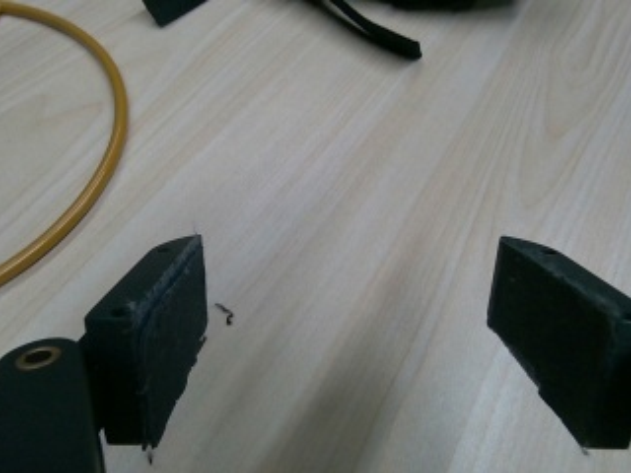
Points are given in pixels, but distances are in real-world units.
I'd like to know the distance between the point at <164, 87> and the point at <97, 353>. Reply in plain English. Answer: Close to 146 mm.
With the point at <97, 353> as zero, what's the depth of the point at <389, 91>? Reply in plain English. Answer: 128 mm more distance.
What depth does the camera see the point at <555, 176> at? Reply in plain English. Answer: Roughly 178 mm from the viewpoint.
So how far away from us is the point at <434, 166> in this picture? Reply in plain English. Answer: The depth is 174 mm.
